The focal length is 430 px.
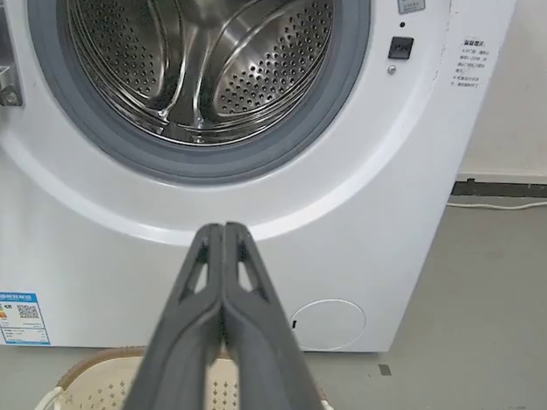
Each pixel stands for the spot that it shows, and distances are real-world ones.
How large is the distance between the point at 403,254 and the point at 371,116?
195 millimetres

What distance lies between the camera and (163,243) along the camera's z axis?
20.89 inches

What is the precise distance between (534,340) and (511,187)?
1.685ft

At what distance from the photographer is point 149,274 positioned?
555 mm

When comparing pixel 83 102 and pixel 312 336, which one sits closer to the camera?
pixel 83 102

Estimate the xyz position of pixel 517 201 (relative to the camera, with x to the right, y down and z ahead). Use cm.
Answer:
(63.8, -0.9, 118.3)

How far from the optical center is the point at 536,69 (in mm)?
1022

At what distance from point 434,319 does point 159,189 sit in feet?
1.855

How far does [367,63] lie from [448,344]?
0.526m

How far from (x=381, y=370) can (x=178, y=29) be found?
674mm

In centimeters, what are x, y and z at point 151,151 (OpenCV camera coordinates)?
(-14.7, -6.3, 49.7)

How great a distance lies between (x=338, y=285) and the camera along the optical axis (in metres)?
0.595

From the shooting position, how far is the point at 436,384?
2.233ft

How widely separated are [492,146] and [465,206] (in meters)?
0.161

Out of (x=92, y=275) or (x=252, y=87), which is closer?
(x=92, y=275)

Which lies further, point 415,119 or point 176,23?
point 176,23

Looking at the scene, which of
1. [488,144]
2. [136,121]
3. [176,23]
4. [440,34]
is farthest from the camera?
[488,144]

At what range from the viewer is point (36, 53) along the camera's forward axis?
0.416m

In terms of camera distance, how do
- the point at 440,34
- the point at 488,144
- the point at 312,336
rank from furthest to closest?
the point at 488,144 > the point at 312,336 > the point at 440,34

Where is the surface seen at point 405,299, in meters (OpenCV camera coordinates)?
(0.183, 0.134, 0.622)

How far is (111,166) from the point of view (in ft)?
1.610

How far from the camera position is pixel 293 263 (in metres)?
0.566

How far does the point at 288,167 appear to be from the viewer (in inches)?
20.15
